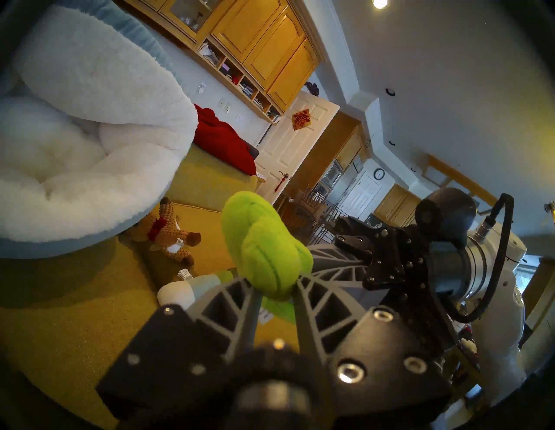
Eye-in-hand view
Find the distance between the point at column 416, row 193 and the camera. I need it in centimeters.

About 484.2 cm

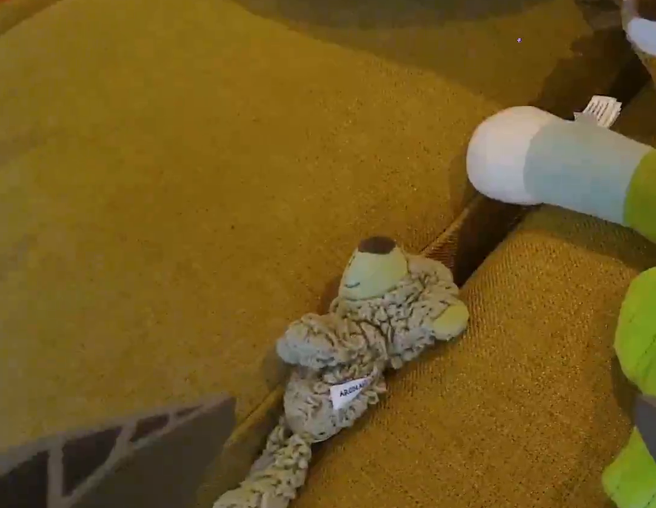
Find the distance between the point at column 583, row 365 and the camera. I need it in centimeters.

About 24.1 cm

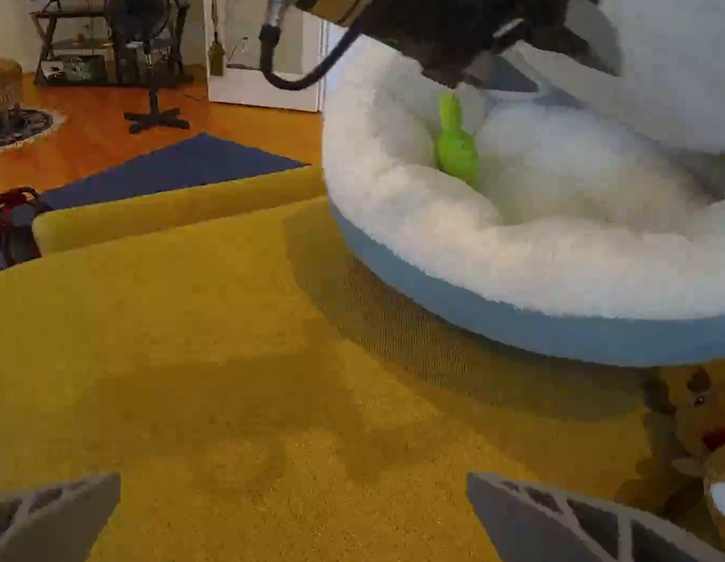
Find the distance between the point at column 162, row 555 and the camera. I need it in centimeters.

About 26.2 cm

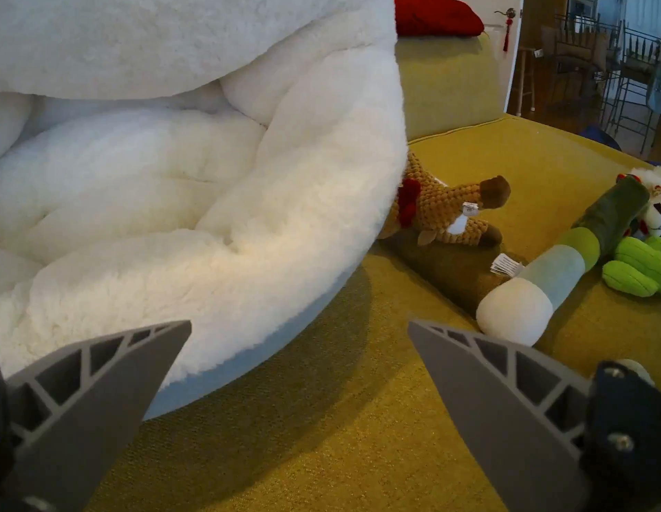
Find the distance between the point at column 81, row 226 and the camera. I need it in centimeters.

About 26.3 cm

